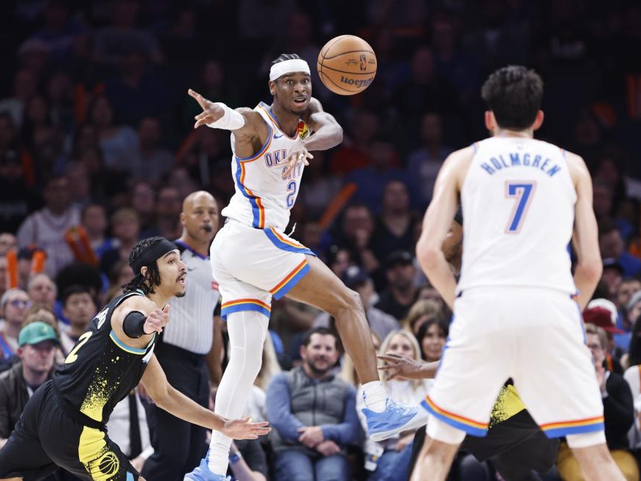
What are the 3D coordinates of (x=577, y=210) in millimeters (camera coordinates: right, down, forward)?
(1266, -148, 10303)

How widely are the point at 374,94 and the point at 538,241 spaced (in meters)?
18.7

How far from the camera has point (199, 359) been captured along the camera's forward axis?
16.3 m

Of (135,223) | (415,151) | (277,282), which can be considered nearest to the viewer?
(277,282)

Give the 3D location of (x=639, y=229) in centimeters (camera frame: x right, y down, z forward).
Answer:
(394, -14, 2589)

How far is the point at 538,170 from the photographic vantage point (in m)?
10.1

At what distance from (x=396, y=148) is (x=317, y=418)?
10.6m

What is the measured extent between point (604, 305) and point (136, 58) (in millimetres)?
10494

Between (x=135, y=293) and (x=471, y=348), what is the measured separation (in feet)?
11.4

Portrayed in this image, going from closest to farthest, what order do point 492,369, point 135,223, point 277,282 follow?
1. point 492,369
2. point 277,282
3. point 135,223

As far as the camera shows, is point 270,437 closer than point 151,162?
Yes

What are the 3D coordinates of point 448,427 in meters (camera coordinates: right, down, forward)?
(0.62, 0.90, 10.15)

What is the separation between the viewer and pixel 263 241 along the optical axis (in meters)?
13.1

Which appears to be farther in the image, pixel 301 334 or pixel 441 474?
pixel 301 334

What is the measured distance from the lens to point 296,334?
21500mm

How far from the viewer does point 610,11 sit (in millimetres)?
31963

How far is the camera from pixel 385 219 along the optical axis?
25.1 meters

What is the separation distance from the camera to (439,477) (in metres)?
10.2

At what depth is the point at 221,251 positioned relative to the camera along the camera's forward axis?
13.1 metres

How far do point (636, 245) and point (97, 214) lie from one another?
656cm

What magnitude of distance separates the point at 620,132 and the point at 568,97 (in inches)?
35.3

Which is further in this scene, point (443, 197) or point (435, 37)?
point (435, 37)

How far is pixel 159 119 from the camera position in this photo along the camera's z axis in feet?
93.8
